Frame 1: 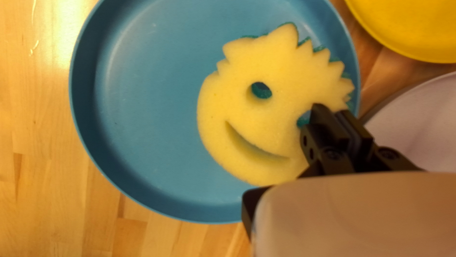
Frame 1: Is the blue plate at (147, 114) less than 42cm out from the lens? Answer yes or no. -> Yes
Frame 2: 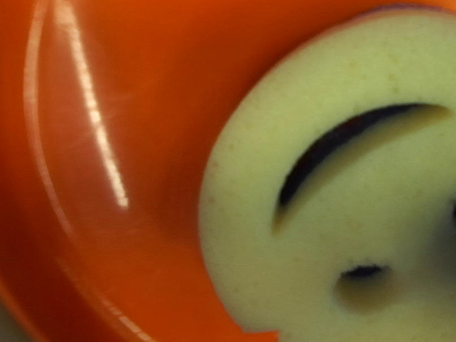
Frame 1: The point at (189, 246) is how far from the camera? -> Approx. 32cm
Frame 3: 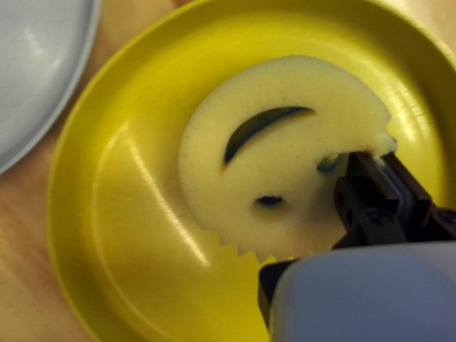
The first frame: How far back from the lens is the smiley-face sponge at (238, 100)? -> Approx. 15cm
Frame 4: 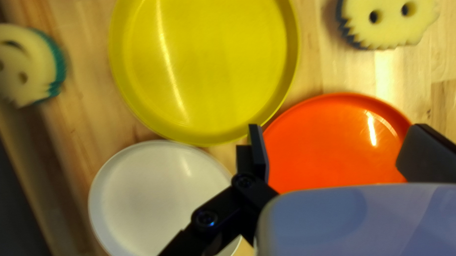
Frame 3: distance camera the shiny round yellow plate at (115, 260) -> Approx. 21cm
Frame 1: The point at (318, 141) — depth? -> Approx. 13cm
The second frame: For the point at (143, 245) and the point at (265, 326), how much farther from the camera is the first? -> Approx. 3cm
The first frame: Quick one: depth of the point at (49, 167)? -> Approx. 26cm
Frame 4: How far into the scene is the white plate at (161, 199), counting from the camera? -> Approx. 42cm
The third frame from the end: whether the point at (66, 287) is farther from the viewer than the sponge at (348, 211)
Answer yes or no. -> Yes
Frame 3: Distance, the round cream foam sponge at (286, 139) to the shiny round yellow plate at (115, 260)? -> Approx. 13cm
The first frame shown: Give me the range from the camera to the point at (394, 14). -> Approx. 22cm
